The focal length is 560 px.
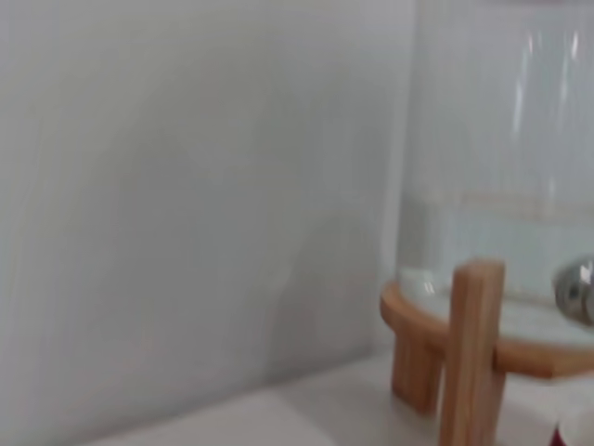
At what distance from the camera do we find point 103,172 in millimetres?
326

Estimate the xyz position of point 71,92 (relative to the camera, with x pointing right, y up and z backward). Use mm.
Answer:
(-117, 71, -305)

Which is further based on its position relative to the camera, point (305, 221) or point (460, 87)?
point (305, 221)

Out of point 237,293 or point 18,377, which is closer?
point 18,377

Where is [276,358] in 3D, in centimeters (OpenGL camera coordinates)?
(-1.1, -10.4, -44.3)

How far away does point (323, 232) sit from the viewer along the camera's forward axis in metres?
0.446

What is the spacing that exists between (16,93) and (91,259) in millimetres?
100

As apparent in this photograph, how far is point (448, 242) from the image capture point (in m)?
0.296

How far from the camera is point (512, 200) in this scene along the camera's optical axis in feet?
0.955

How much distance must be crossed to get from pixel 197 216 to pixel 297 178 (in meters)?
0.086

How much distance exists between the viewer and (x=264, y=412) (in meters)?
0.397

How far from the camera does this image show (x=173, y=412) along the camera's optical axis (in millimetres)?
393

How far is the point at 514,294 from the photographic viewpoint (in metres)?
0.283

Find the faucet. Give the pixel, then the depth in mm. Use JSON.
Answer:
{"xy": [580, 291], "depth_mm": 260}

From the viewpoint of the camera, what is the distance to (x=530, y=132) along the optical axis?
0.963 feet

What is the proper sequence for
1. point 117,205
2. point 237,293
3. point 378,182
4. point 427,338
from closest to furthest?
1. point 427,338
2. point 117,205
3. point 237,293
4. point 378,182

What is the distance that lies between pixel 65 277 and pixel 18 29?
13.5cm

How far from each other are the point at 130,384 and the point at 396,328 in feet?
0.581
